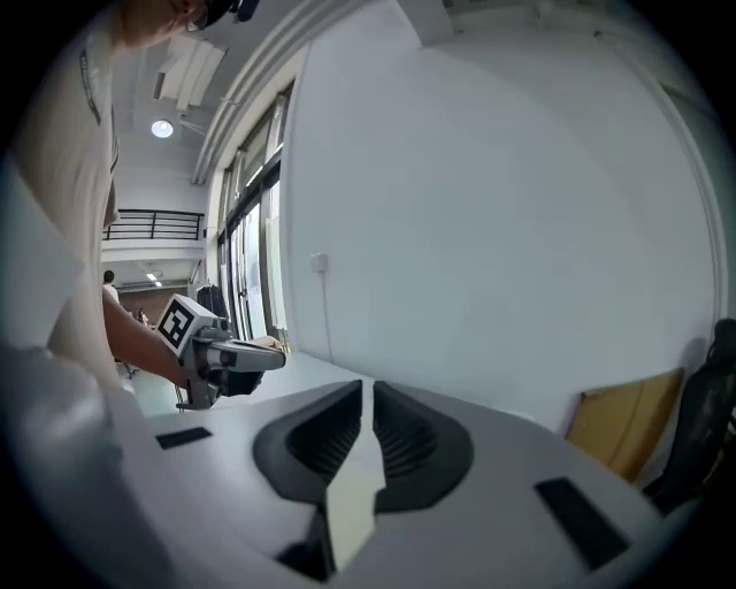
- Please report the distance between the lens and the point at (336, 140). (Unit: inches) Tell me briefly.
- The camera is separated from the point at (336, 140) by 29.6 inches.
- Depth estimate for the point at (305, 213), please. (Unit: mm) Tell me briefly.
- The point at (305, 213) lies at roughly 903 millimetres from the camera.
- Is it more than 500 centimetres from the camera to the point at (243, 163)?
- No
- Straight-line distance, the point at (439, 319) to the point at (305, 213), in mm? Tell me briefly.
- The distance of the point at (439, 319) from the point at (305, 213) is about 882 millimetres.
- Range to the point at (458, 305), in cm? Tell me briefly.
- The distance from the camera to the point at (458, 305) is 52.4 centimetres.
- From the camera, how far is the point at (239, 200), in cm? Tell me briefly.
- The range from the camera to the point at (239, 200) is 201.6 centimetres.
